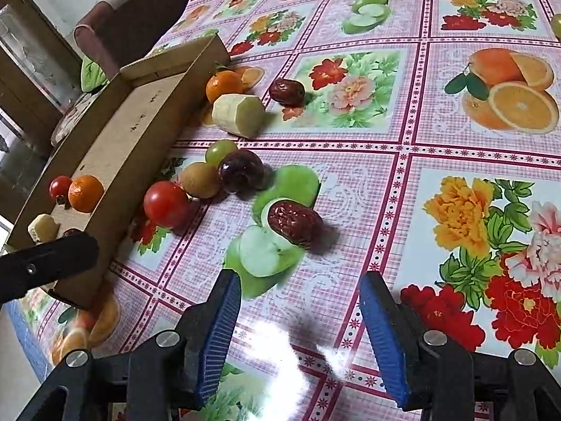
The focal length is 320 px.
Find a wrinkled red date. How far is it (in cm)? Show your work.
Position in the image: (295, 222)
Edge pixels: (287, 240), (304, 205)
Size in pixels = √((304 - 287)² + (240 - 205)²) = 39 px
Physical size ≈ 1.8 cm
Distance = focal length × physical size / size in pixels = 320 × 1.8 / 39 = 14.8 cm
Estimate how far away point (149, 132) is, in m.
0.239
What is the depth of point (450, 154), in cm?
15.8
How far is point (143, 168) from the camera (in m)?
0.240
